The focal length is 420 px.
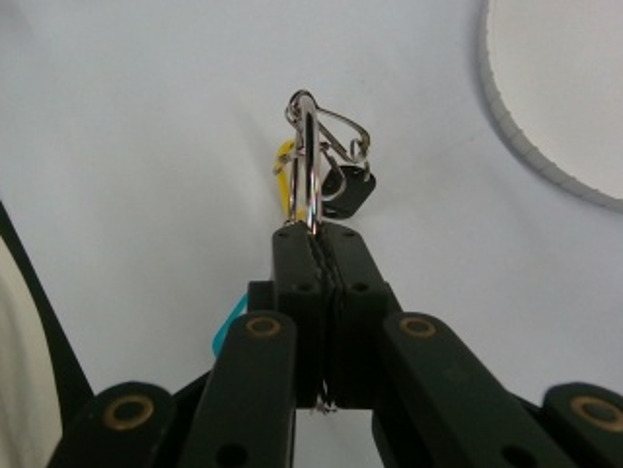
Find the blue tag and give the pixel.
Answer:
(226,326)

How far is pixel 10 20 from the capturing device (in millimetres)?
260

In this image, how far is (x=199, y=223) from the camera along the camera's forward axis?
0.762 feet

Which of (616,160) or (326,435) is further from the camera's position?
(326,435)

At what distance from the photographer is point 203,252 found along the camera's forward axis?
23.1cm

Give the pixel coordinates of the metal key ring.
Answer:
[308, 162]

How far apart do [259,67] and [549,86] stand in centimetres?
14.2

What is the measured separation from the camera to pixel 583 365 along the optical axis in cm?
20.2

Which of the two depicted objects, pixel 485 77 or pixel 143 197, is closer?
pixel 485 77

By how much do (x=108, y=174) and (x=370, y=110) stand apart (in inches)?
6.15

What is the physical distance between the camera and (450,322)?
0.21m

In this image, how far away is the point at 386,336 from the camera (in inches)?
2.85

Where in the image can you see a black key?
(351,190)

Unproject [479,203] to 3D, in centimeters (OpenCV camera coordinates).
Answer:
(8.1, -1.5, 21.2)

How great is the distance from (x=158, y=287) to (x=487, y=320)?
0.568ft

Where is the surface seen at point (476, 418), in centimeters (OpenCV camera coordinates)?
(2.0, 2.3, 5.3)

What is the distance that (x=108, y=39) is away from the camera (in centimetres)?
24.8

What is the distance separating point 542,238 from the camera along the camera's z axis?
20.7 centimetres

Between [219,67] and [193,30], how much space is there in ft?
0.09

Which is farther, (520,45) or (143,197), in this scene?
(143,197)
